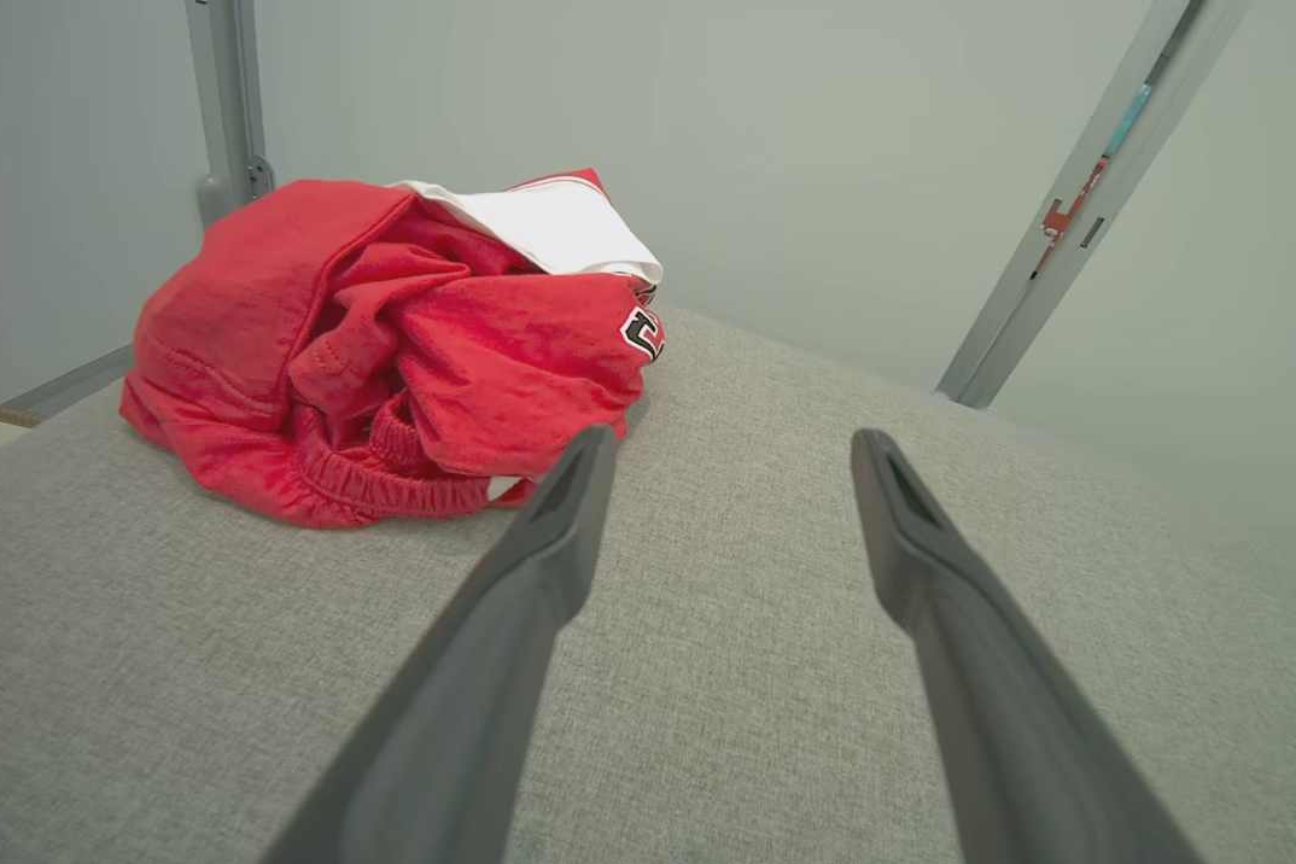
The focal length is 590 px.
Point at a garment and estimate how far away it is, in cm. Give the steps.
Location: (377, 369)
Edges: (351, 525), (433, 201)
Apparent size = sqrt((433 - 351)^2 + (525 - 201)^2) = 334 px
True size: about 13.1 cm
Distance from the camera = focal length * true size / apparent size = 590 * 13.1 / 334 = 23.1 cm
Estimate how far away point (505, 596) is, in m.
0.074
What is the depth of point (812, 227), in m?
0.688
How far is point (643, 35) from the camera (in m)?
0.618
